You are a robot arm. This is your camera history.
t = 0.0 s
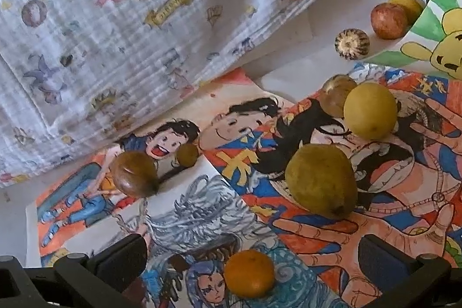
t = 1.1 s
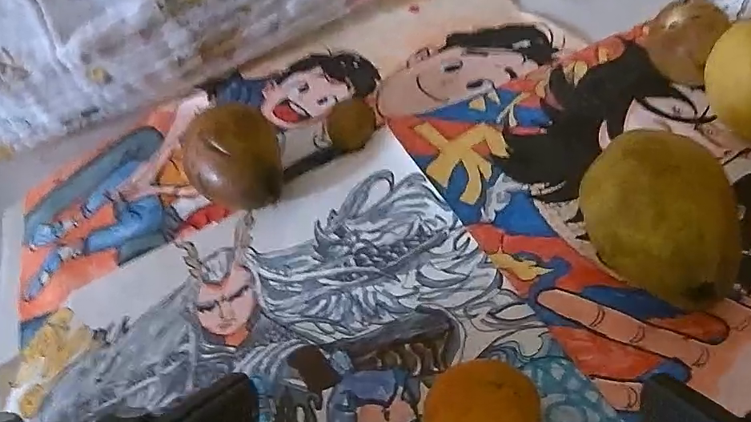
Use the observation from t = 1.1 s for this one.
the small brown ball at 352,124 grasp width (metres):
0.03
